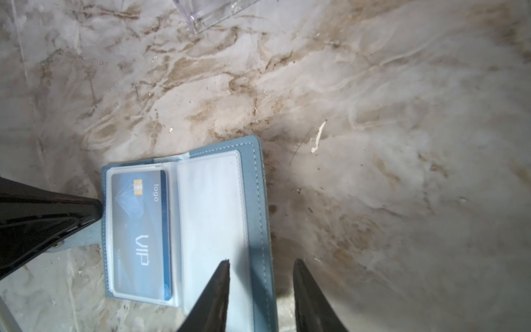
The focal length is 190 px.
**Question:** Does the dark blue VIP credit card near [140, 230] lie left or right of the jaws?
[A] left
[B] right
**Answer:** [A]

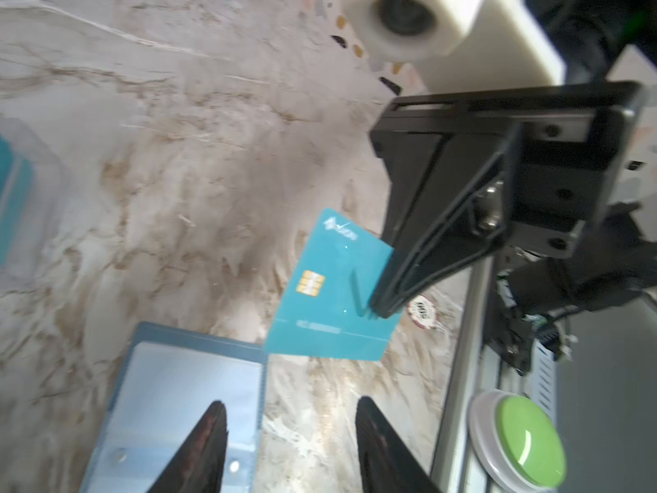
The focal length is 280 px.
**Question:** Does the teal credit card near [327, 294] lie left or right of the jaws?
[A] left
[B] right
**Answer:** [B]

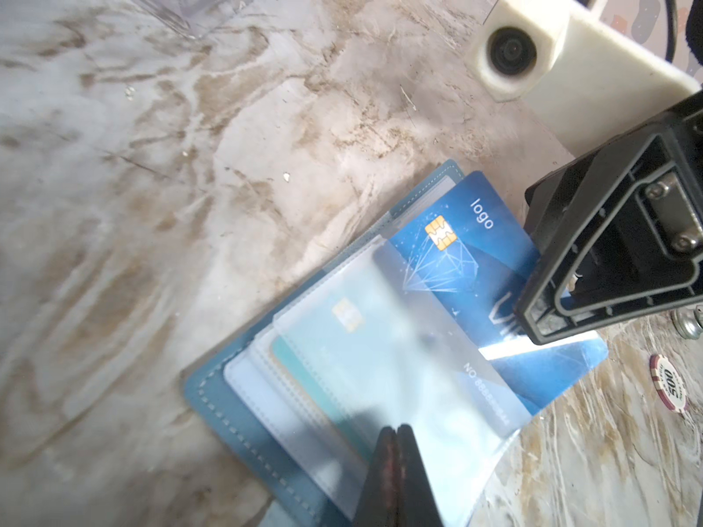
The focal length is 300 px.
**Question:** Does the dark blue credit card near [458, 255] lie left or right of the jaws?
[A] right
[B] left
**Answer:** [A]

